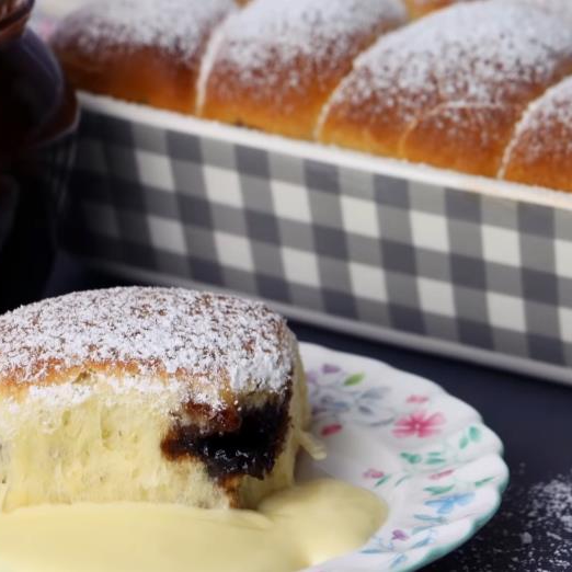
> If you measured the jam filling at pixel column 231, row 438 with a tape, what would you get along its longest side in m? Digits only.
0.026
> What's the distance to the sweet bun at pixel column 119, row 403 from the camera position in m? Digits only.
0.466
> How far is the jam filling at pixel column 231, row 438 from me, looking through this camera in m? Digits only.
0.472
